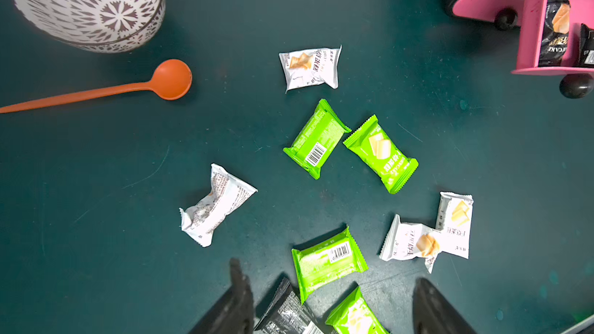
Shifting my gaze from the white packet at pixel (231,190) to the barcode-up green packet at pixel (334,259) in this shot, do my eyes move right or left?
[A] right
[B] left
[A]

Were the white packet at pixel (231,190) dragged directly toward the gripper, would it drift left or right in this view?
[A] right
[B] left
[A]

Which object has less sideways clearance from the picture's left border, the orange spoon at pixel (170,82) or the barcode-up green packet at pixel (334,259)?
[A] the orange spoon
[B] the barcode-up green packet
[A]

